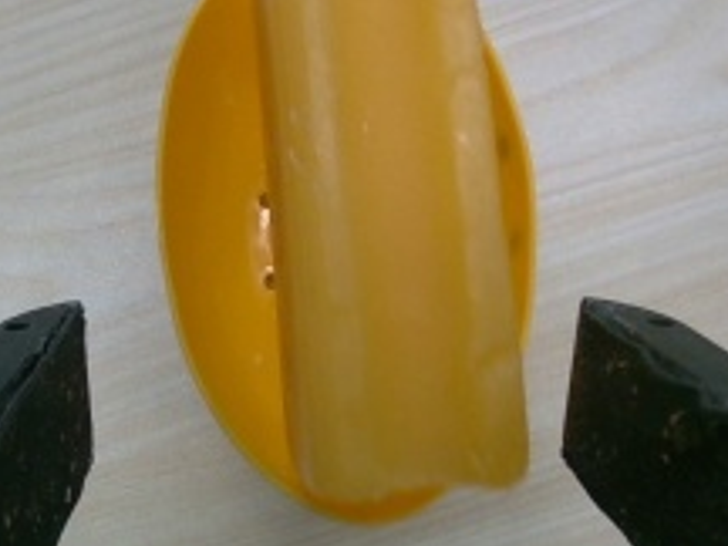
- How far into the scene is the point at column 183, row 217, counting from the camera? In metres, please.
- ~0.152 m
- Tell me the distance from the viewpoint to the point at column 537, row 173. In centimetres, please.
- ~21.9 cm
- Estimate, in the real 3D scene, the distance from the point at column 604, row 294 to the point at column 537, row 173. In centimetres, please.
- ~3.9 cm
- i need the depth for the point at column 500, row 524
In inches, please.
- ~7.8 in
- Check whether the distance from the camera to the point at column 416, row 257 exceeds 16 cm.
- nope
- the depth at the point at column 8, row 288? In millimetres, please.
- ~193 mm
